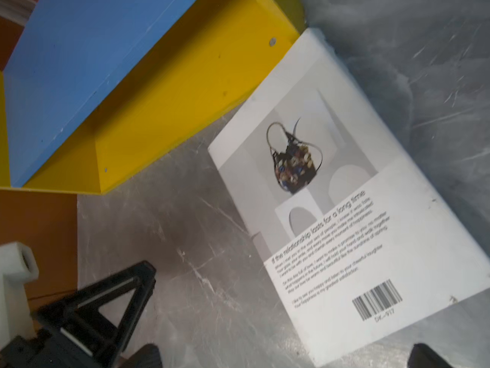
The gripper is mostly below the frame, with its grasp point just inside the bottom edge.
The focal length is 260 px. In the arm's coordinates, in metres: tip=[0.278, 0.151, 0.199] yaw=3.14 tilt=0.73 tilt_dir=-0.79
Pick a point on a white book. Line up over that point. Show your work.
White book: at (371, 254)
Where the gripper would land: (372, 277)
Gap right in the picture ≈ 0.000 m
Gap up in the picture ≈ 0.018 m
Picture right, in the arm's axes = (cos(yaw), sin(yaw)) = (cos(3.14), sin(3.14)) = (-1.000, 0.002)
Picture up, in the arm's axes = (-sin(yaw), cos(yaw)) = (-0.002, -1.000)
Move = gap right · picture right + gap up · picture up = 0.000 · (-1.000, 0.002) + 0.018 · (-0.002, -1.000) = (0.000, -0.018) m
Goal = tip + move = (0.278, 0.151) + (0.000, -0.018) = (0.278, 0.133) m
Distance to move = √(0.000² + (-0.018)²) = 0.018 m
Lined up before the move (within 0.02 m)? 0.018 < 0.02, so yes
